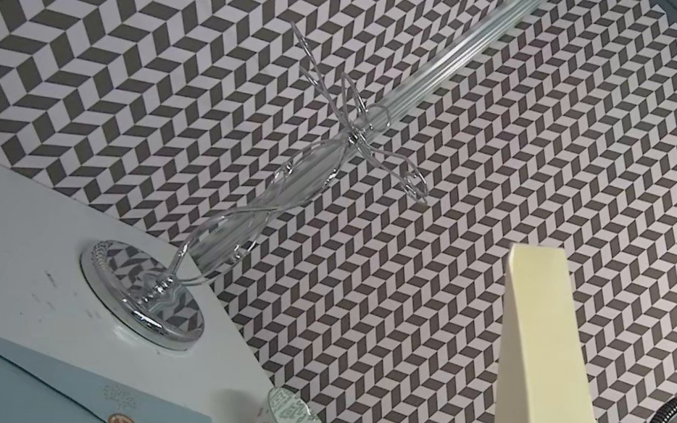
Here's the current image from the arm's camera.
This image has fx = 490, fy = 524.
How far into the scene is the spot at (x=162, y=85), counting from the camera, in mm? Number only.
726
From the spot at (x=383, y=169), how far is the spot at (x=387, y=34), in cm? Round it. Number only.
20
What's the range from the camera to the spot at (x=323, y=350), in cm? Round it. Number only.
85
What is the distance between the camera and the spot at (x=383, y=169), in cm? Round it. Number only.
85
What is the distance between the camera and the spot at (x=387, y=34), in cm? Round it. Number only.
85
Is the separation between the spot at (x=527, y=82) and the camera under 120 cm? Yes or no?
Yes
